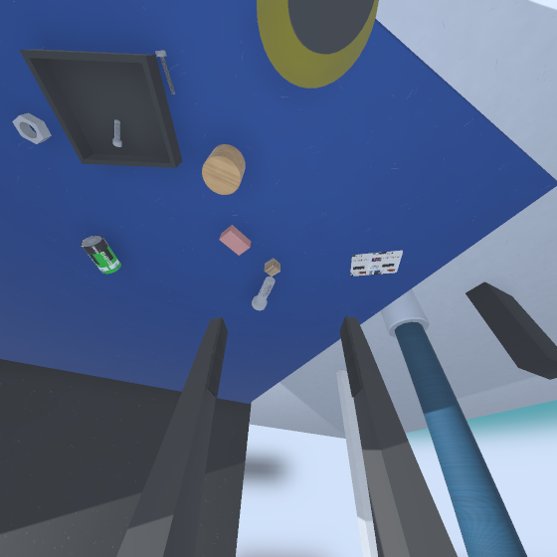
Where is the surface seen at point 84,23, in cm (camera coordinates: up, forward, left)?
(24.2, 21.7, 18.4)

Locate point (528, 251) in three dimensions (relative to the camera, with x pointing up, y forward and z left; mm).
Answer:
(149, 1244, -1361)

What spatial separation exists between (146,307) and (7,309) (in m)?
0.356

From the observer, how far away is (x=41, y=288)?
501 millimetres

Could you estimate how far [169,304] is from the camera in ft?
1.734

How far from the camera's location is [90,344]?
2.232 ft

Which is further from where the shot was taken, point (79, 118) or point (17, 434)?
point (17, 434)

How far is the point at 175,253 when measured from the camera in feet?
1.366

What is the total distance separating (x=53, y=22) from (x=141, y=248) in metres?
0.272

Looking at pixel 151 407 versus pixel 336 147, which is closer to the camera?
pixel 336 147

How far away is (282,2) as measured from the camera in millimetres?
98

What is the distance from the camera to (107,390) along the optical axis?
85.1 cm

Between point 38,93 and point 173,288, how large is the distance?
32.9 cm

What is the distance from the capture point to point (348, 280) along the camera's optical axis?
45.5 centimetres

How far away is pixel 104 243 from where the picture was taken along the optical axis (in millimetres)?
388

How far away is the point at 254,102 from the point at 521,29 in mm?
1007

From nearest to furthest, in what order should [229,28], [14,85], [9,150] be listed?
[229,28] → [14,85] → [9,150]
